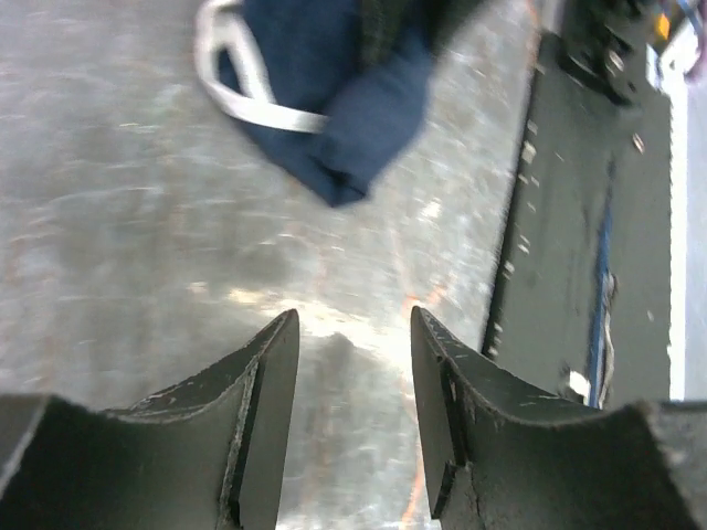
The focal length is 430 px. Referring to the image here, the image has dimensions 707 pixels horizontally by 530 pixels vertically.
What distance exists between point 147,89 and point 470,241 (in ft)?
0.512

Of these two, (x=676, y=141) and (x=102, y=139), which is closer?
(x=102, y=139)

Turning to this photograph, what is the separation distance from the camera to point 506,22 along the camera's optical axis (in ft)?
0.869

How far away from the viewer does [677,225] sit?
0.271 m

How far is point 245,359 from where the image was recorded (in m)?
0.098

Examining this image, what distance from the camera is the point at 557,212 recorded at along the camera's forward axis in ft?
0.781

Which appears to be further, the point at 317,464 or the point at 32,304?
the point at 317,464

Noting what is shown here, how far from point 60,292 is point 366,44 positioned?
0.146 metres

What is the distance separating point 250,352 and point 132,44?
0.484 feet

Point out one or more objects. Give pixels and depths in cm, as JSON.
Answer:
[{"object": "underwear", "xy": [331, 99], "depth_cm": 18.7}]

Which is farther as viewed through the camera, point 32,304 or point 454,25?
point 454,25

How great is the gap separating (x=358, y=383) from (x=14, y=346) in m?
0.117

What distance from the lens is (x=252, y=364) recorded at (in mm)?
95

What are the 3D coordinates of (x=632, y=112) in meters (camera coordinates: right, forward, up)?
(0.179, 0.282, 0.102)

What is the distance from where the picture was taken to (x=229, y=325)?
0.529 ft

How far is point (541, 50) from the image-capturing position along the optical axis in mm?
269

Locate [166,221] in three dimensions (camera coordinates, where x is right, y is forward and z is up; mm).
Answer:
(-73, 162, 17)

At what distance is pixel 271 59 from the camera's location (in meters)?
0.185
